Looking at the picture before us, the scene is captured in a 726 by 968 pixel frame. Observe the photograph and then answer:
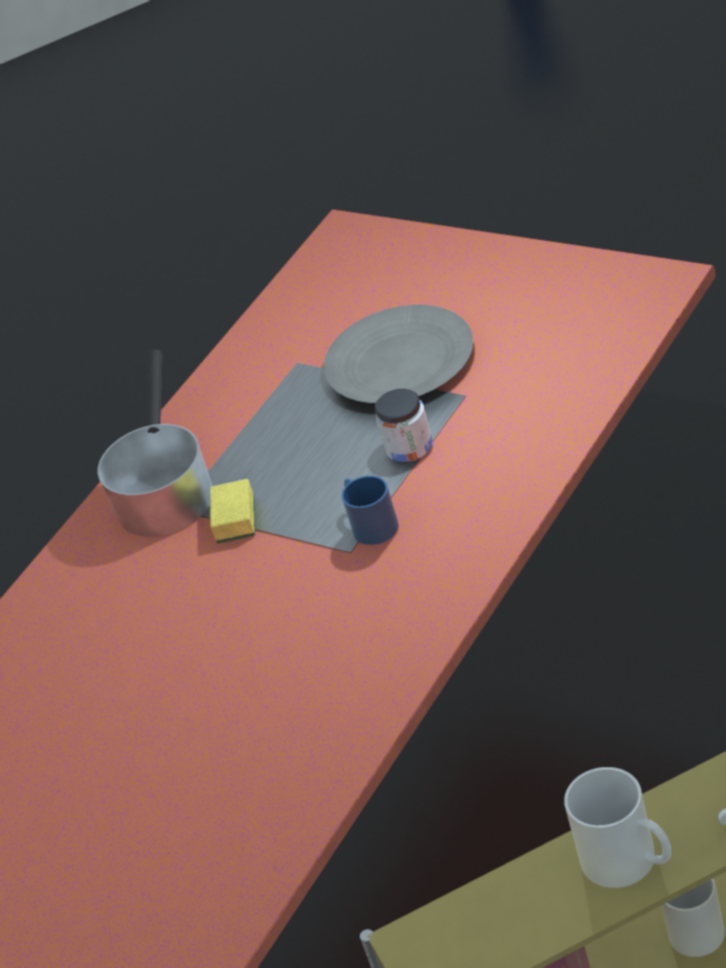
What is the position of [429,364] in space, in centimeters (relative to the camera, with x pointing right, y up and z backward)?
(11.2, 20.2, -373.9)

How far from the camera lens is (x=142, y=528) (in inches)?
140.60

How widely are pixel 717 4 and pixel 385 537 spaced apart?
9.462ft

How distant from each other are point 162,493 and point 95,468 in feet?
4.854

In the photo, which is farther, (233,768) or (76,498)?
(76,498)

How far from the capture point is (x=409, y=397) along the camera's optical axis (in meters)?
3.534

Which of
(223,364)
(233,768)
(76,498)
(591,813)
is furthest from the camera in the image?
(76,498)

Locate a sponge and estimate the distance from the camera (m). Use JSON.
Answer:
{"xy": [232, 510], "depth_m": 3.520}

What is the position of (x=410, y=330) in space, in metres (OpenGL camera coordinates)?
(0.082, 0.265, -3.819)

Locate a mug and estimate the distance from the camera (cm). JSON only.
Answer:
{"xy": [370, 509], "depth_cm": 339.4}

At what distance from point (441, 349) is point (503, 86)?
217.3cm

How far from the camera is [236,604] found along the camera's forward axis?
3.417 metres

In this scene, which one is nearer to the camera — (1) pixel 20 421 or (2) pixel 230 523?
(2) pixel 230 523

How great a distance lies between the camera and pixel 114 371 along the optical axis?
5.228m

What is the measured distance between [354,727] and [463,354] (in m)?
0.804

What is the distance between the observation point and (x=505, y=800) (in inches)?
156.76

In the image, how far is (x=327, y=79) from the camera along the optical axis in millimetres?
5997

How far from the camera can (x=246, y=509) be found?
351.3cm

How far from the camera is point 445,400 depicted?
144.29 inches
